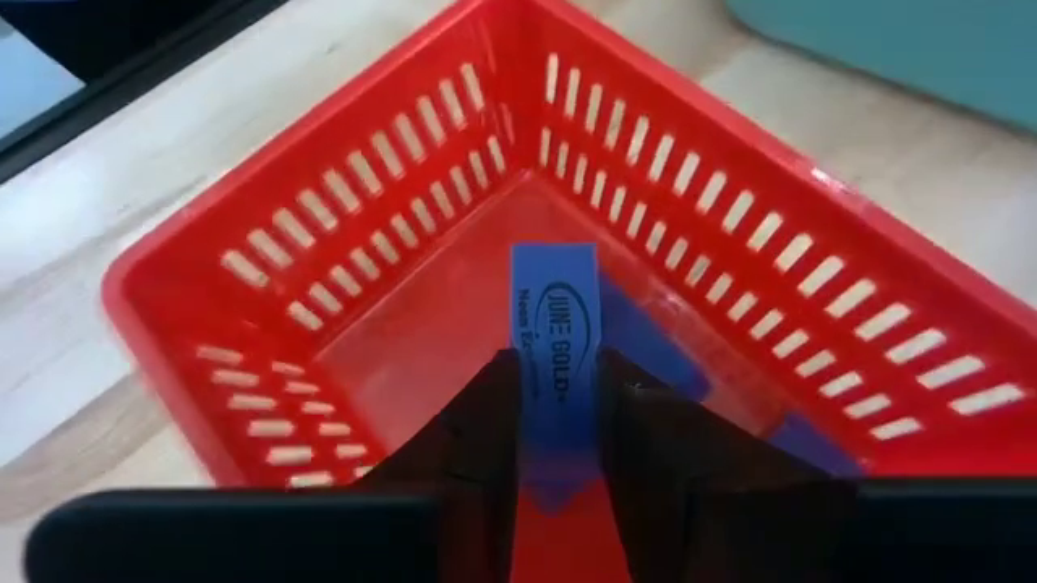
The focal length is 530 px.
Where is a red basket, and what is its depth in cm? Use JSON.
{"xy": [308, 300], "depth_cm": 13.7}
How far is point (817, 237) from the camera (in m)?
0.10
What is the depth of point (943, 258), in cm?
8.9
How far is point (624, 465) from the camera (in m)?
0.09
